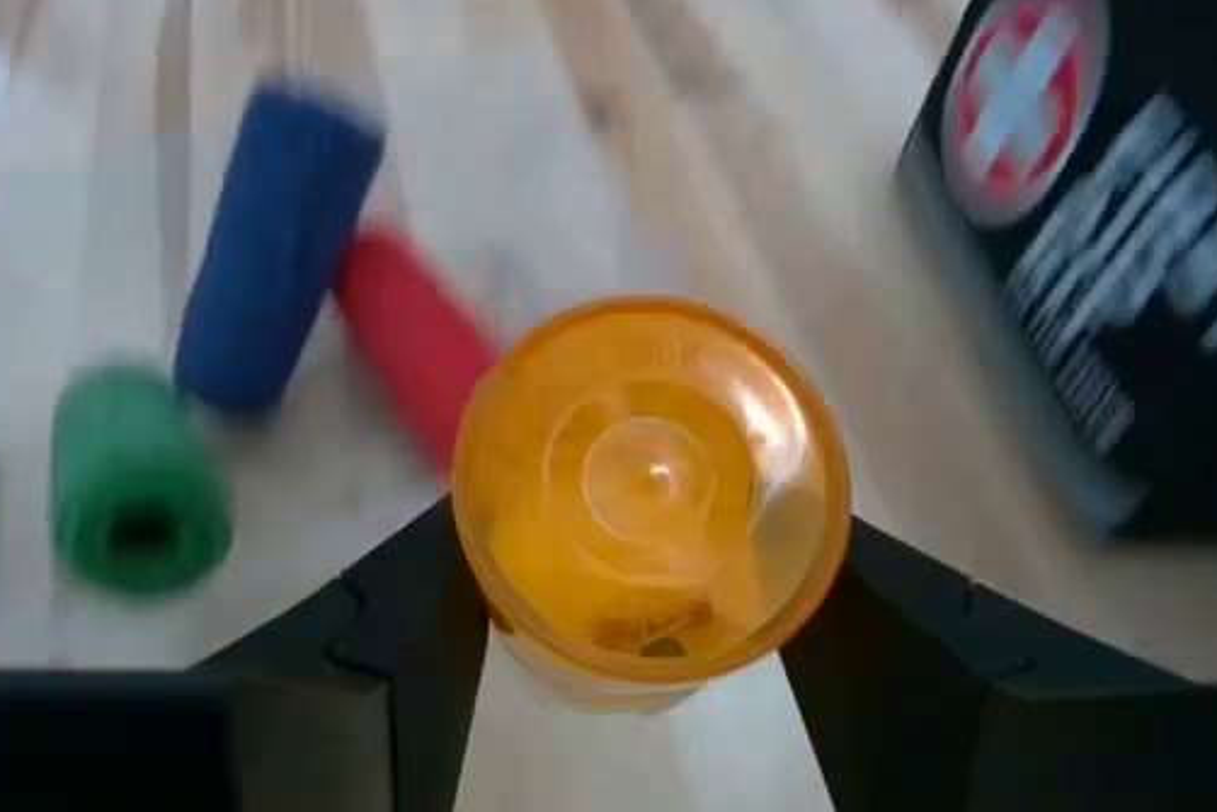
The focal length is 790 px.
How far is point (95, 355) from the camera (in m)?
0.29
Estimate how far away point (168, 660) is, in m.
0.23
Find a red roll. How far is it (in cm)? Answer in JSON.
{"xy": [420, 340], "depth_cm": 24.4}
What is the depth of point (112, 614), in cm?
24.0
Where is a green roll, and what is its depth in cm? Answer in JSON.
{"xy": [141, 495], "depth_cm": 17.2}
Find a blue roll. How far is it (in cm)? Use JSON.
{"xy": [306, 146], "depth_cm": 22.5}
